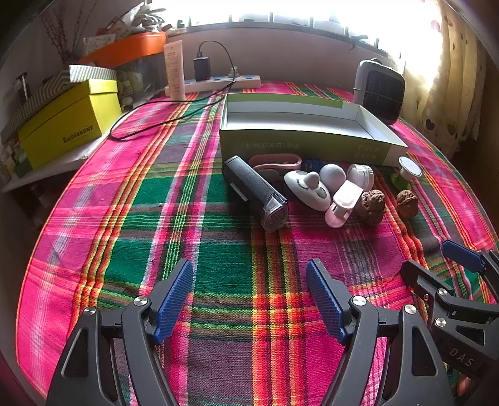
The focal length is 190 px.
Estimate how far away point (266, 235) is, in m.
0.137
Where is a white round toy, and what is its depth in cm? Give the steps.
Position in the image: (307, 186)
Endpoints: (293, 170), (329, 206)
Size in pixels = sqrt((329 - 293)**2 + (206 - 170)**2) = 51 px
Actual size ~ 4.1 cm
Depth = focal length * actual size / size in pixels = 190 * 4.1 / 51 = 15.3 cm
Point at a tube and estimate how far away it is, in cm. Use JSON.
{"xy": [174, 61], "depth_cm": 28.0}
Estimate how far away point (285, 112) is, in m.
0.287
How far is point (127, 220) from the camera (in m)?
0.145
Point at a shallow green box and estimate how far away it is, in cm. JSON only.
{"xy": [255, 116], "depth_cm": 27.5}
